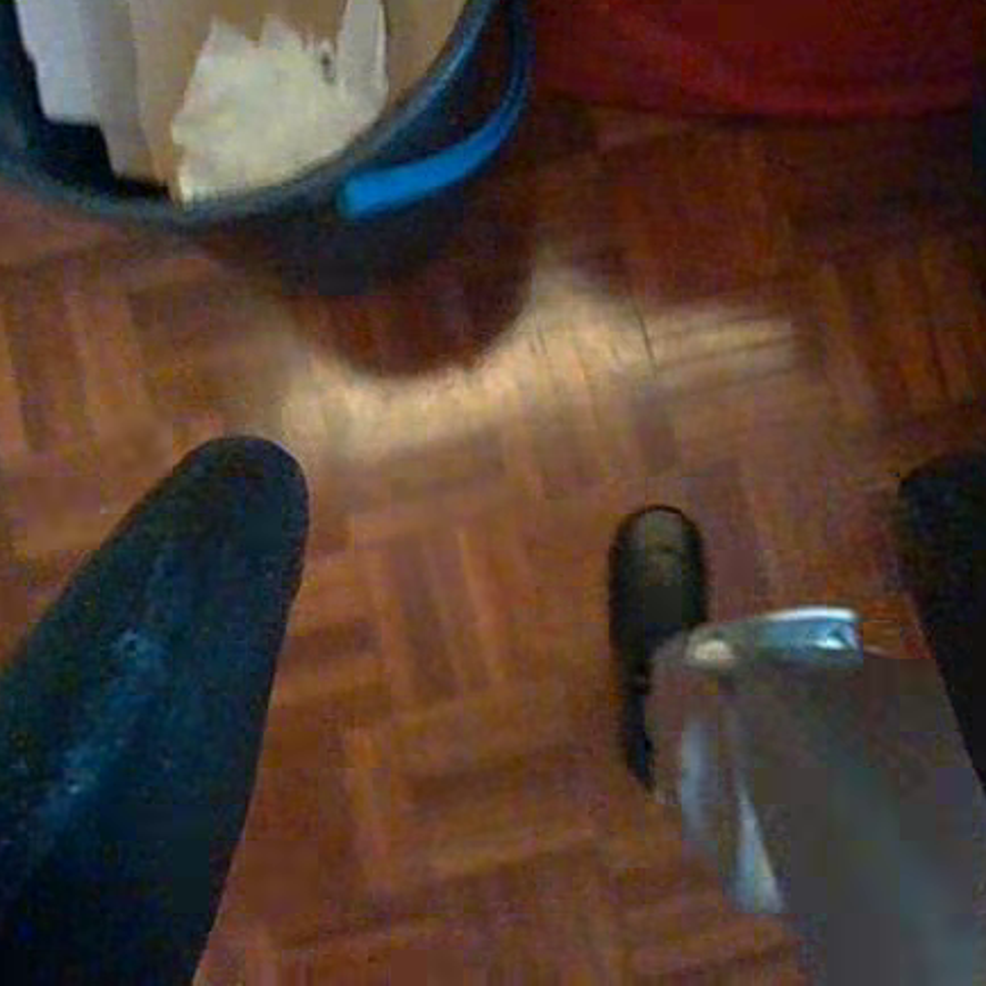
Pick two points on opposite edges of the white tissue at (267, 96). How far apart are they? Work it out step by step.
Real size: about 12.6 cm
Edges: (174, 122), (387, 64)
Size in pixels = sqrt((387 - 174)^2 + (122 - 64)^2) = 221 px
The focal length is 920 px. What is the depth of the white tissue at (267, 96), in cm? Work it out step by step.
Distance = focal length * real size / size in pixels = 920 * 12.6 / 221 = 52.5 cm
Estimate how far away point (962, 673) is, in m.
0.09
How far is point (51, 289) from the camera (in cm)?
65.5
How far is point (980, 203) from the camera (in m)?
0.64
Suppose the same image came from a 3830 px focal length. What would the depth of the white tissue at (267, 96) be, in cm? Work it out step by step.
Distance = focal length * real size / size in pixels = 3830 * 12.6 / 221 = 218.4 cm
